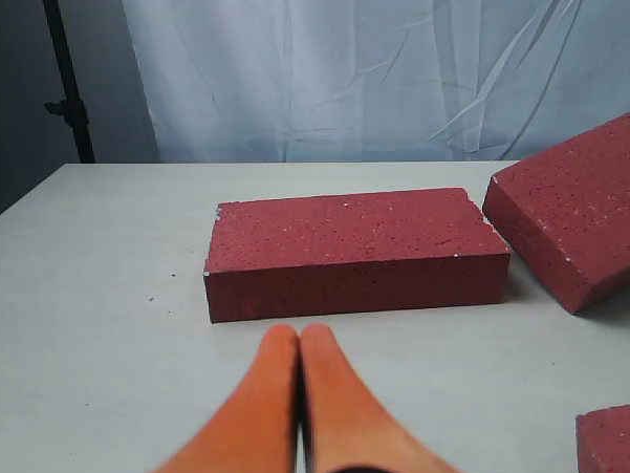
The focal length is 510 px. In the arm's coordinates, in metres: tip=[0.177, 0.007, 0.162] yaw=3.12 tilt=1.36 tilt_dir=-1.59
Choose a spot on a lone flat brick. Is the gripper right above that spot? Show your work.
Lone flat brick: at (352, 253)
Where the gripper would land: below the image
Offset right in the image ~ 0.043 m
Offset up in the image ~ 0.247 m
Image right, in the arm's axes = (cos(yaw), sin(yaw)) = (cos(3.12), sin(3.12)) = (-1.000, 0.022)
Image up, in the arm's axes = (-sin(yaw), cos(yaw)) = (-0.022, -1.000)
Move = offset right * image right + offset up * image up = 0.043 * (-1.000, 0.022) + 0.247 * (-0.022, -1.000) = (-0.048, -0.246) m
Target = tip + move = (0.177, 0.007) + (-0.048, -0.246) = (0.129, -0.239) m
Length of the move = sqrt((-0.048)**2 + (-0.246)**2) = 0.251 m
Lined up (within 0.02 m)? 0.251 >= 0.02, so no
